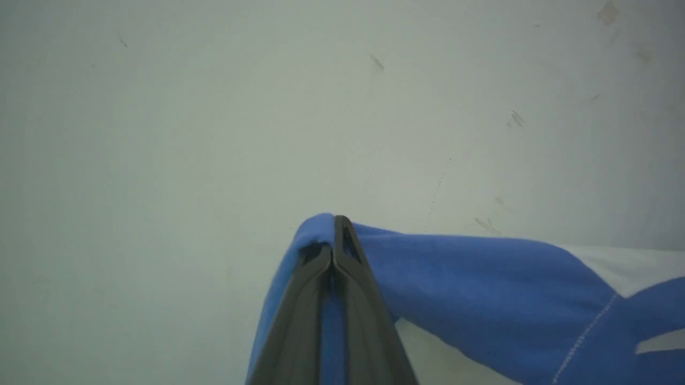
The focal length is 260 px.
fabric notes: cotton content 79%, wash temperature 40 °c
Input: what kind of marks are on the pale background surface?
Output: small scuffs and scratches
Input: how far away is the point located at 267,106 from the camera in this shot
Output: 223 millimeters
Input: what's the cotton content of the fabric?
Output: 79%
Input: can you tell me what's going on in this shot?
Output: a dark two-fingered gripper is pinching a piece of blue and white cloth, which drapes off to the right. behind it is a plain, pale surface with a few scuffs and marks.
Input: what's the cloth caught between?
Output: the two dark gripper fingers
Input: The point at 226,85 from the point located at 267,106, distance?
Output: 37 millimeters
